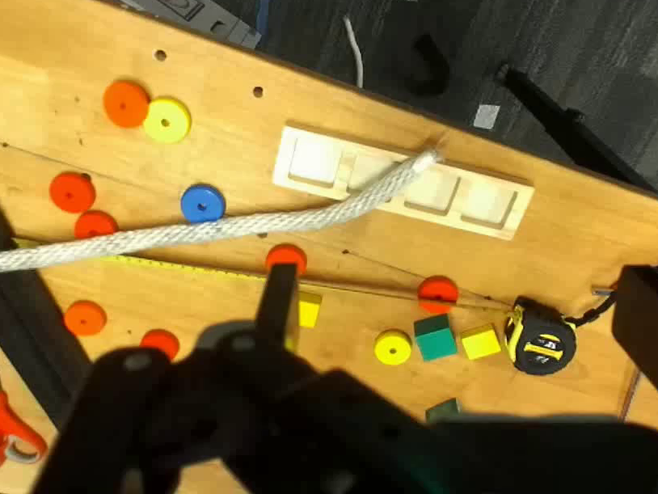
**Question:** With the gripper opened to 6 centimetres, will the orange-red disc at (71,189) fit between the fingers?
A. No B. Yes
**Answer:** B.

